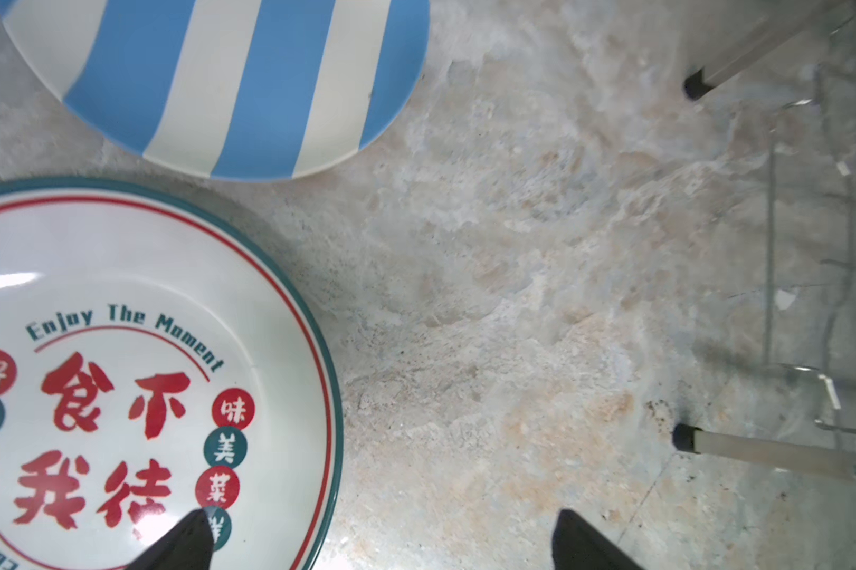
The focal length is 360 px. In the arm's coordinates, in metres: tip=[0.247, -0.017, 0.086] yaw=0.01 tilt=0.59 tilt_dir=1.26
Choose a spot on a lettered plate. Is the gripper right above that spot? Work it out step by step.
Lettered plate: pixel (102, 380)
Where the gripper would land: (347, 457)
Offset right in the image: about -0.107 m
Offset up in the image: about 0.032 m
Image right, in the arm's axes = (cos(yaw), sin(yaw)) = (cos(0.01), sin(0.01)) = (1.000, 0.010)
Image up, in the arm's axes = (-sin(yaw), cos(yaw)) = (-0.010, 1.000)
Move = offset right * image right + offset up * image up = -0.107 * (1.000, 0.010) + 0.032 * (-0.010, 1.000) = (-0.107, 0.031) m
Goal = tip + move = (0.247, -0.017) + (-0.107, 0.031) = (0.140, 0.014) m
Length of the move = sqrt((-0.107)^2 + 0.031^2) = 0.111 m
Lined up (within 0.02 m)? 0.111 >= 0.02, so no
